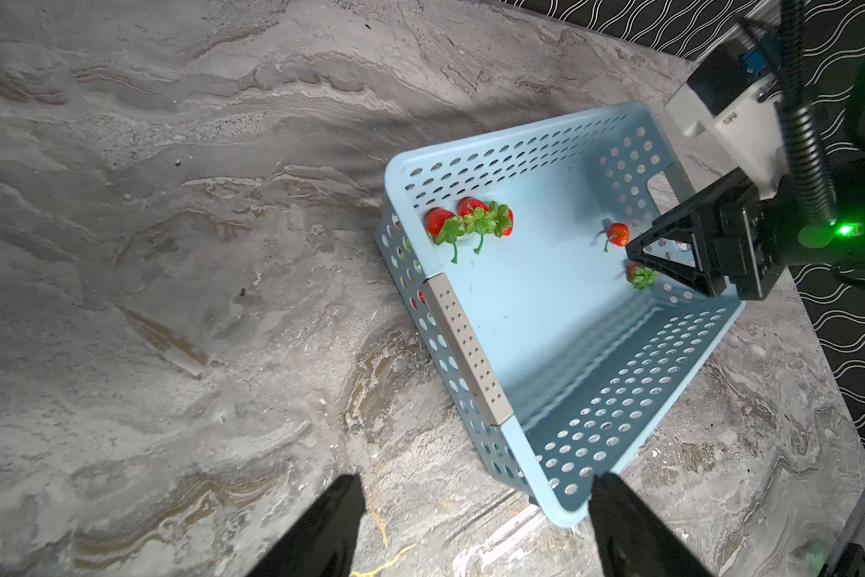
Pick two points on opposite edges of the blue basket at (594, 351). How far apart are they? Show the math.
Real size ≈ 21.6 cm
Edge pixels: (494, 132), (642, 443)
Size in pixels = √((642 − 494)² + (443 − 132)²) = 344 px
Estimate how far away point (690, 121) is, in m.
0.26
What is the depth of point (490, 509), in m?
0.25
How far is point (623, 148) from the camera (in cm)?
36.5
